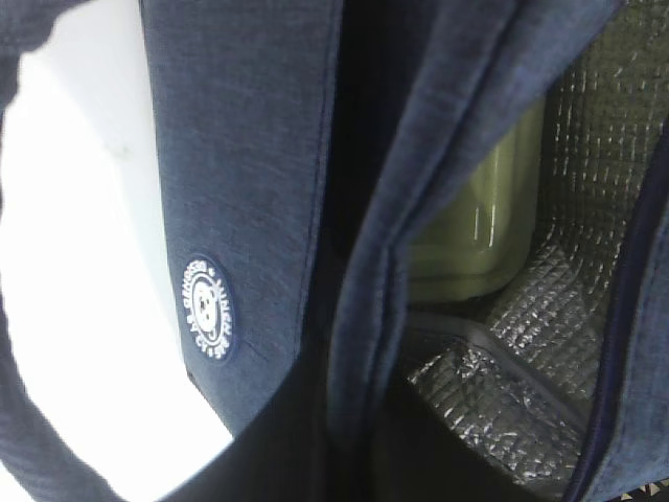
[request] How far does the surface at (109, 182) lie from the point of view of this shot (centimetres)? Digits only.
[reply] 21.8
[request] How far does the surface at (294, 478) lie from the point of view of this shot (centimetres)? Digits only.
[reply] 6.5
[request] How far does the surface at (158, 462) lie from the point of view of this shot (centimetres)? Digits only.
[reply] 26.2
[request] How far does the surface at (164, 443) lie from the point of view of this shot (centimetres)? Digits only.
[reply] 26.0
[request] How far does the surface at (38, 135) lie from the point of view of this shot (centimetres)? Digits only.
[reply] 20.3
